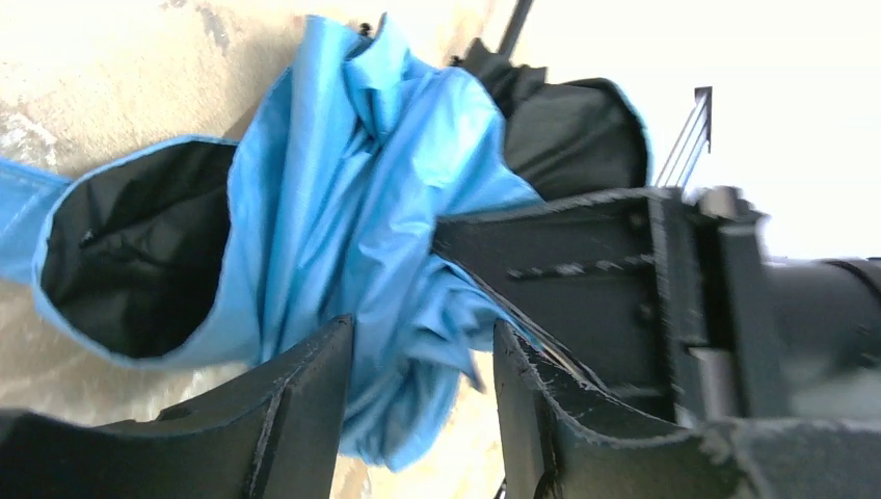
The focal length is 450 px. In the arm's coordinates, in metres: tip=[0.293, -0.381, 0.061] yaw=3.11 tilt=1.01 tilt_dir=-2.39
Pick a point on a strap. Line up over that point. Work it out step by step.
Strap: at (31, 187)
Going straight down, the gripper lands at: (423, 326)
Offset right in the picture: about -0.086 m
Offset up in the picture: about 0.047 m
Picture right, in the arm's axes = (cos(yaw), sin(yaw)) = (cos(3.11), sin(3.11)) = (-1.000, 0.032)
Picture up, in the arm's axes = (-sin(yaw), cos(yaw)) = (-0.032, -1.000)
Move = offset right * picture right + offset up * picture up = -0.086 * (-1.000, 0.032) + 0.047 * (-0.032, -1.000) = (0.084, -0.050) m
Goal = tip + move = (0.293, -0.381) + (0.084, -0.050) = (0.377, -0.431) m
Length of the move = sqrt(0.084^2 + (-0.050)^2) = 0.098 m
Lined up before the move (within 0.02 m)? 0.098 >= 0.02, so no
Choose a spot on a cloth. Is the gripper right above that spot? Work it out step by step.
Cloth: at (215, 243)
Going straight down, the gripper lands at: (423, 326)
Offset right in the picture: about -0.048 m
Offset up in the picture: about 0.029 m
Picture right, in the arm's axes = (cos(yaw), sin(yaw)) = (cos(3.11), sin(3.11)) = (-1.000, 0.032)
Picture up, in the arm's axes = (-sin(yaw), cos(yaw)) = (-0.032, -1.000)
Move = offset right * picture right + offset up * picture up = -0.048 * (-1.000, 0.032) + 0.029 * (-0.032, -1.000) = (0.047, -0.031) m
Goal = tip + move = (0.293, -0.381) + (0.047, -0.031) = (0.340, -0.412) m
Length of the move = sqrt(0.047^2 + (-0.031)^2) = 0.056 m
Lined up (within 0.02 m)? 0.056 >= 0.02, so no
